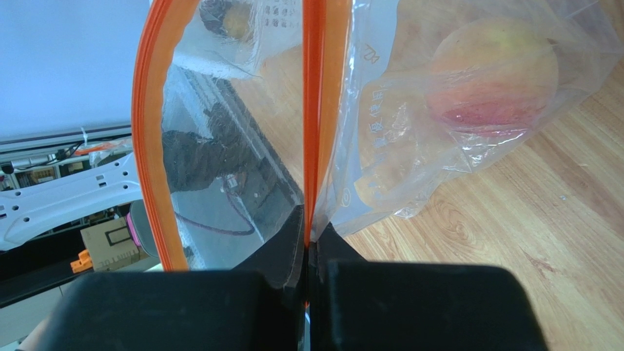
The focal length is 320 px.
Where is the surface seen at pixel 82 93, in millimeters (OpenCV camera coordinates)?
(-461, -165, 635)

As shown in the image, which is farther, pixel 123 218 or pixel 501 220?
pixel 123 218

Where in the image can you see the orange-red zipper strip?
(313, 110)

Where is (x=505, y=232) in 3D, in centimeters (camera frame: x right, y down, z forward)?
(16.9, 5.0, 26.6)

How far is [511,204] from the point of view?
10.11 inches

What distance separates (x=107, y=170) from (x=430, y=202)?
0.405 meters

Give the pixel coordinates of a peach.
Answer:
[492, 73]

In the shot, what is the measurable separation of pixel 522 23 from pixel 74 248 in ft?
14.643

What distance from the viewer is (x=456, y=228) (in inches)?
11.74

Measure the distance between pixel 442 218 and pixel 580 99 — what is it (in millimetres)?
143

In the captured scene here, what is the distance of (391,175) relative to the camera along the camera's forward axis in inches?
11.41

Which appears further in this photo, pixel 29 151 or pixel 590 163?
pixel 29 151

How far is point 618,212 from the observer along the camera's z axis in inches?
8.26

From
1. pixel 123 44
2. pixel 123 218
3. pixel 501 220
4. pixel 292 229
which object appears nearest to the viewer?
pixel 292 229

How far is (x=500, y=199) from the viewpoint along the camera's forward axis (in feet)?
0.860

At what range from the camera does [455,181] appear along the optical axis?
0.940 feet

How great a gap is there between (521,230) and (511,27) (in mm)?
158

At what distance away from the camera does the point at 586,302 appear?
23.5cm

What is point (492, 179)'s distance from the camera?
0.263m
